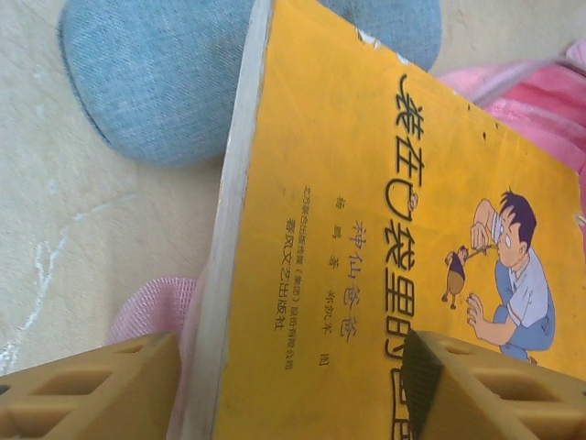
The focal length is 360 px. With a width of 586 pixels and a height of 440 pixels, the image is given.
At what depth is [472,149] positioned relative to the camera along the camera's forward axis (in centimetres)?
13.5

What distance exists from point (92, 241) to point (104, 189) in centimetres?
1.8

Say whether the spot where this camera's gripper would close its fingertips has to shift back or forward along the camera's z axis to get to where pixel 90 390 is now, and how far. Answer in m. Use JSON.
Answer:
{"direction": "back", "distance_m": 0.020}

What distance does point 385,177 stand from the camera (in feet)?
0.354

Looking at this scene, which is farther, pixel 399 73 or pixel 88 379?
pixel 399 73

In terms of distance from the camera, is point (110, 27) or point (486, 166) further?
point (486, 166)

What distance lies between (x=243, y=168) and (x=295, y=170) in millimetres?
14

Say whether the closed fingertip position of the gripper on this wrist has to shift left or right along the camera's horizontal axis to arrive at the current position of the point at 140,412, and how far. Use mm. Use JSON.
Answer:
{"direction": "left", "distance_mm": 31}

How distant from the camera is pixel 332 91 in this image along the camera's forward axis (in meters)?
0.097

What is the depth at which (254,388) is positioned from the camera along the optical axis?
0.080m

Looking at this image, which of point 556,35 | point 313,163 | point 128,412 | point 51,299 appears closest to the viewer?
point 128,412

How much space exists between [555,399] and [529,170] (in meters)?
0.127

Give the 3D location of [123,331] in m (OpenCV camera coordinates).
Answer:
(-0.059, 0.040, 0.126)

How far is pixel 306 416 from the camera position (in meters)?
0.087

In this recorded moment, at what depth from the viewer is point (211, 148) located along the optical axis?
0.415 ft

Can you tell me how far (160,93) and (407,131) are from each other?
0.078 metres

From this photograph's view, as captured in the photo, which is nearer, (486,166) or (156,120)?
(156,120)

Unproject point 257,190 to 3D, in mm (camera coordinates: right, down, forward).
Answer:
(-8, -6, 84)

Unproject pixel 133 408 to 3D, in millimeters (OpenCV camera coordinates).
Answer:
(-31, 37, 69)

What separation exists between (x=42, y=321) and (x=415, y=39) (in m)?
0.174

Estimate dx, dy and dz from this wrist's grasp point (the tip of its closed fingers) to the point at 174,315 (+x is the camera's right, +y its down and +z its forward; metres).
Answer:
(-0.043, 0.002, 0.038)

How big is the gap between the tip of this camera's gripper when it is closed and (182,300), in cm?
5.7

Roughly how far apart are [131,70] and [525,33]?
0.267 meters

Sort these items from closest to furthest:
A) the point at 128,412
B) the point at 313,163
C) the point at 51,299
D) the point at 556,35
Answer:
the point at 128,412 → the point at 313,163 → the point at 51,299 → the point at 556,35

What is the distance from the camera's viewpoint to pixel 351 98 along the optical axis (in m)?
0.101

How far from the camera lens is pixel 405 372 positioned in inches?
3.70

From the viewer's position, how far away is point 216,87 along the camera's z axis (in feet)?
0.378
